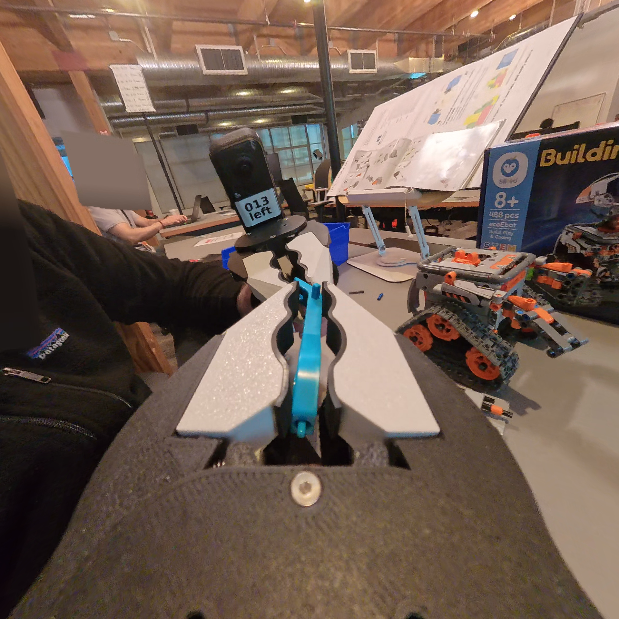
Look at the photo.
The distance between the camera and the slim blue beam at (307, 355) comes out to 9.6 centimeters.
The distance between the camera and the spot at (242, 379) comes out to 7.6 centimeters.
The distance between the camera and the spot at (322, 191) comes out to 333.9 centimeters.
